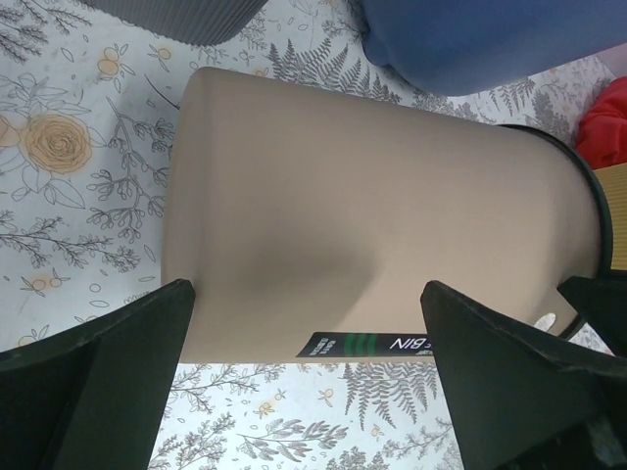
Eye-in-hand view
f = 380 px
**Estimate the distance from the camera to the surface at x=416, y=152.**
The camera is 18.8 cm from the surface at x=416, y=152.

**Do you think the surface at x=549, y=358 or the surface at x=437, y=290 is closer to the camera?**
That would be the surface at x=549, y=358.

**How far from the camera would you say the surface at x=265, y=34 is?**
33.3 cm, roughly.

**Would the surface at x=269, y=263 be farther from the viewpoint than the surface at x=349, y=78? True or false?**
false

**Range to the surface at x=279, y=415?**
The surface at x=279, y=415 sits about 32.6 cm away.

